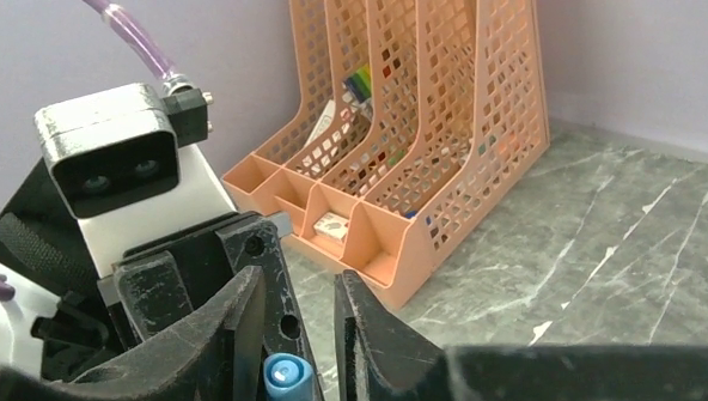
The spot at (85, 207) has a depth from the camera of 182 mm.
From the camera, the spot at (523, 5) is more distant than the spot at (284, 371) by 463 mm.
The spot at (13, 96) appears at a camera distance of 609 mm.
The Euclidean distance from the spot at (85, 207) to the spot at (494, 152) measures 535 mm.
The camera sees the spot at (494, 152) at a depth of 642 mm.
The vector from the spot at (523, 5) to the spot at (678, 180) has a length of 263 mm.
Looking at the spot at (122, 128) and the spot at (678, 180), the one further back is the spot at (678, 180).
